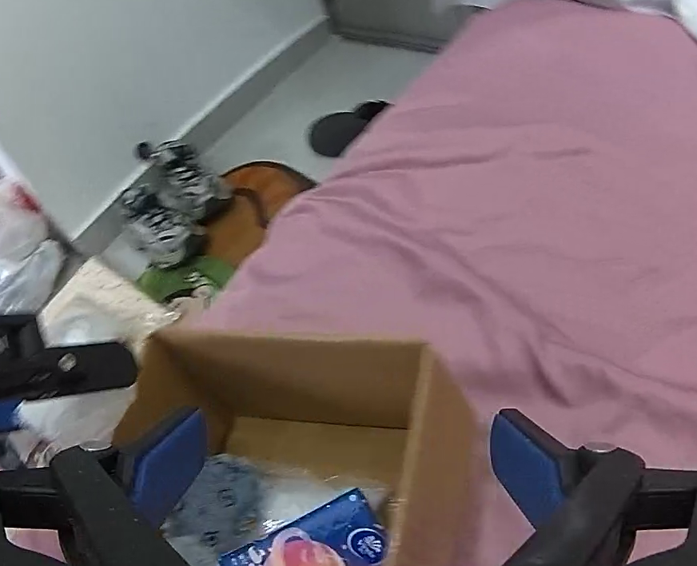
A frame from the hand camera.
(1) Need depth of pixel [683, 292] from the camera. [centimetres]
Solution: 30.7 centimeters
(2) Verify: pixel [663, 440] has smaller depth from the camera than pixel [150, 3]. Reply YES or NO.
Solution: YES
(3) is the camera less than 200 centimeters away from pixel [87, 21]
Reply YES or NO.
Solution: YES
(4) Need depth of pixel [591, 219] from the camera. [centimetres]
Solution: 36.2 centimeters
